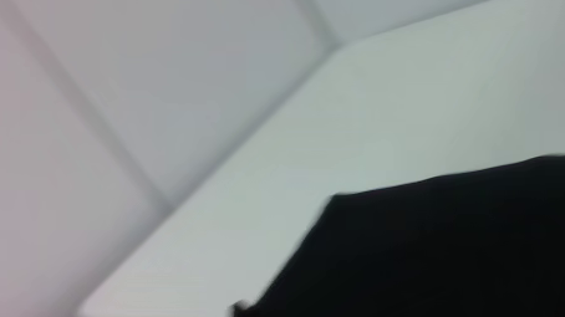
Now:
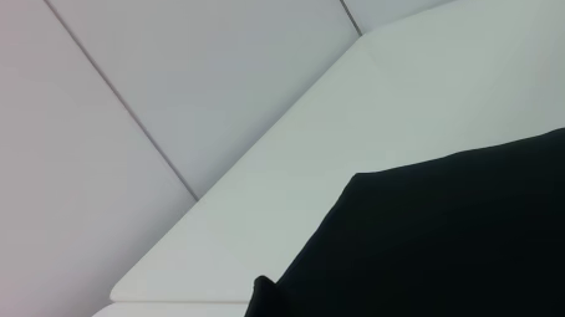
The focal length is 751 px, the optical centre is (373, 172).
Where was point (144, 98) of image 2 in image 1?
[116, 111]
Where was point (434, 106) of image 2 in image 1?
[412, 126]
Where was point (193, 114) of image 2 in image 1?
[166, 127]
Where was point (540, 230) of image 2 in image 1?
[520, 262]
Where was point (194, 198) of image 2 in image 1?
[168, 208]
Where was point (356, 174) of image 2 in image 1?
[334, 196]
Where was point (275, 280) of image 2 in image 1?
[250, 305]
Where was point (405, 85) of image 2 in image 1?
[381, 103]
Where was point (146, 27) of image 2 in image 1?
[119, 39]
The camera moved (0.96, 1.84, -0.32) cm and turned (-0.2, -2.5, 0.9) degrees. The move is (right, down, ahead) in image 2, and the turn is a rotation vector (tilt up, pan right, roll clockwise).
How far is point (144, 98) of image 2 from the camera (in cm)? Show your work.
In image 1: (116, 111)
Lens distortion: small
Without the rotation = (116, 111) rotated by (0.2, 2.5, -0.9) degrees = (151, 113)
Parallax in y = 113 − 98 = 15 px
Pixels from centre = 113 − 172 = -59 px
Depth = (focal length × move down − pixels from centre × move ahead) / parallax = (751 × 1.84 − (-59) × (-0.32)) / 15 = (1381.84 − 18.88) / 15 = 1362.96 / 15 = 90.9 cm
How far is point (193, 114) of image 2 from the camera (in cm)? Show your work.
In image 1: (166, 127)
Lens distortion: small
Without the rotation = (166, 127) rotated by (0.2, 2.5, -0.9) degrees = (200, 128)
Parallax in y = 128 − 114 = 14 px
Pixels from centre = 128 − 172 = -44 px
Depth = (focal length × move down − pixels from centre × move ahead) / parallax = (751 × 1.84 − (-44) × (-0.32)) / 14 = (1381.84 − 14.08) / 14 = 1367.76 / 14 = 97.7 cm
